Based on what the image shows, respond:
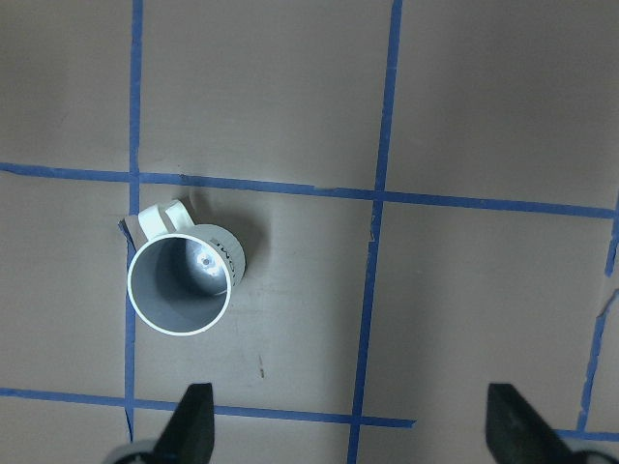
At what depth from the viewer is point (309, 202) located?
44.0 cm

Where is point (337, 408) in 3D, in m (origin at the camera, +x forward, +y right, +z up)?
(0.471, 0.025, -0.187)

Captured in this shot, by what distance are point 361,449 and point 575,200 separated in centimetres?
33.7

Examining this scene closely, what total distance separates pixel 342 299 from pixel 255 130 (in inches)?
7.39

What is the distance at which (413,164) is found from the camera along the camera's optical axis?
0.43m

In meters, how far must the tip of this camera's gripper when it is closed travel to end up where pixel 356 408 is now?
0.34

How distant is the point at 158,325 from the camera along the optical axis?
364 millimetres

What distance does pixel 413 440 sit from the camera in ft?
1.56

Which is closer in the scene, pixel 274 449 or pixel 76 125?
pixel 76 125

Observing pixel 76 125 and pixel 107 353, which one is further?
pixel 107 353

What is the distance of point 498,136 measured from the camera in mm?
429

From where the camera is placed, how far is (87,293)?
45.5 cm

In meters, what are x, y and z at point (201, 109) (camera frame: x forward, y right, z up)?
(0.427, -0.107, 0.116)

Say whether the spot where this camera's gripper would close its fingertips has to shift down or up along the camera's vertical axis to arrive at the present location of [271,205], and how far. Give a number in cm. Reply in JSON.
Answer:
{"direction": "up", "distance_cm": 8.4}

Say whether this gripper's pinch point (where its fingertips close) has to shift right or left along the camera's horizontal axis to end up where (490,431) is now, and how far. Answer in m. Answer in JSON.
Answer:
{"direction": "right", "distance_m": 0.045}

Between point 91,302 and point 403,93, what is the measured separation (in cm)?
37.4

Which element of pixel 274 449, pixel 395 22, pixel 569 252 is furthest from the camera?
pixel 274 449

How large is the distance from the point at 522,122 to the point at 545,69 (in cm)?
5.2

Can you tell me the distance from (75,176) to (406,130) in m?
0.33

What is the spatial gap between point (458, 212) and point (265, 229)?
191 mm

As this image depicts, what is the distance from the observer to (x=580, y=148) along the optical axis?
1.410ft

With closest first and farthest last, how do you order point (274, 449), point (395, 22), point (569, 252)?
point (395, 22) → point (569, 252) → point (274, 449)

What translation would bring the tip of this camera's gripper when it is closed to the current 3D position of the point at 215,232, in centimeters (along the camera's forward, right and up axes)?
(25.4, -10.3, 5.7)

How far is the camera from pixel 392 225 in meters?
0.44

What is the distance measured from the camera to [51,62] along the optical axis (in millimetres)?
421

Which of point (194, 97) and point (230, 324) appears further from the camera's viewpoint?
point (230, 324)

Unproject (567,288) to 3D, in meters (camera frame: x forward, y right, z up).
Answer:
(0.451, 0.256, -0.058)
